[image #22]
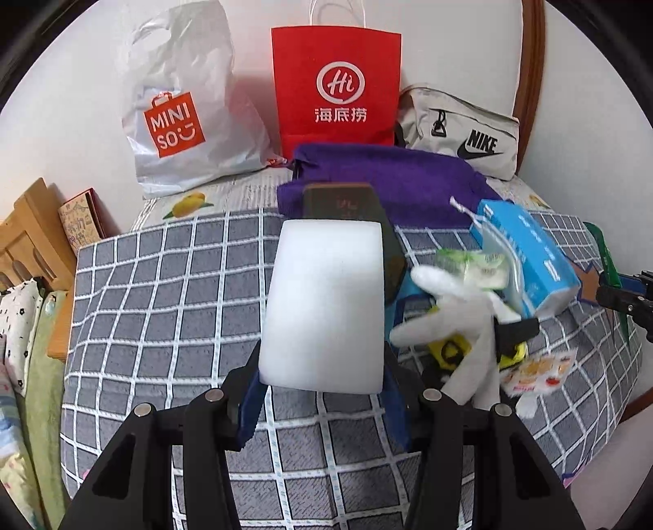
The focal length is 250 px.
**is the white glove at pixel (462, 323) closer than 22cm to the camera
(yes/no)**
yes

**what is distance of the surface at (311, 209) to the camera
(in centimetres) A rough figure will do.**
22cm

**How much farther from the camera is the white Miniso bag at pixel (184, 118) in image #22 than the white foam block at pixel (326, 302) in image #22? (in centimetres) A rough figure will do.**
16cm

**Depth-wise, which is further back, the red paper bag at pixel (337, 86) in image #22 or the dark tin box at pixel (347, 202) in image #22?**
the red paper bag

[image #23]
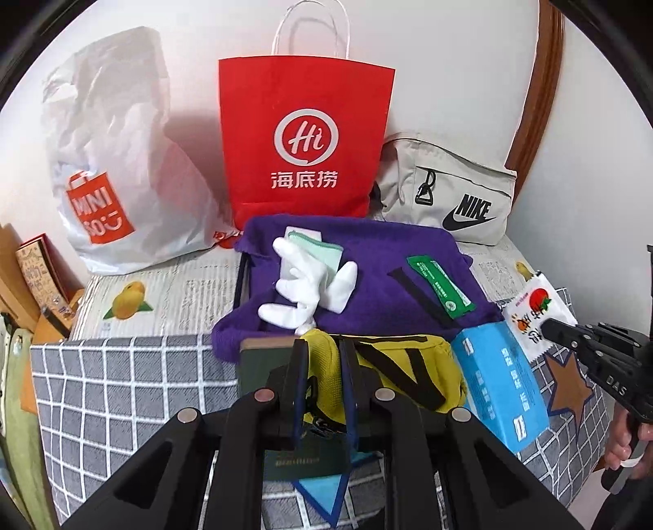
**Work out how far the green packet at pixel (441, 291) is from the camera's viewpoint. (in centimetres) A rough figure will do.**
34cm

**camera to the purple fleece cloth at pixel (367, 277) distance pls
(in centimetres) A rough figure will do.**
35cm

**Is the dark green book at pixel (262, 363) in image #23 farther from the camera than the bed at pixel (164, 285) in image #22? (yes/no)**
no

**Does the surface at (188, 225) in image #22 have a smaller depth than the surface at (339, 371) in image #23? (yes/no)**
no

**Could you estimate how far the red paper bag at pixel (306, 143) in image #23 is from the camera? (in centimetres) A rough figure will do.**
30cm

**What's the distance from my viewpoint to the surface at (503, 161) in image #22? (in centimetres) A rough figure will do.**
42cm

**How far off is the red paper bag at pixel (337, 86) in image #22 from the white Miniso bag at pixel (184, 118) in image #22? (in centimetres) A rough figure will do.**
26cm

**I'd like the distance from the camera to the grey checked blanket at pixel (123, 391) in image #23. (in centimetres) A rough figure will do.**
19cm

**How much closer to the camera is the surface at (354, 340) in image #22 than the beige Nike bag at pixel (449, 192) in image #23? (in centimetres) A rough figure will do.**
28cm

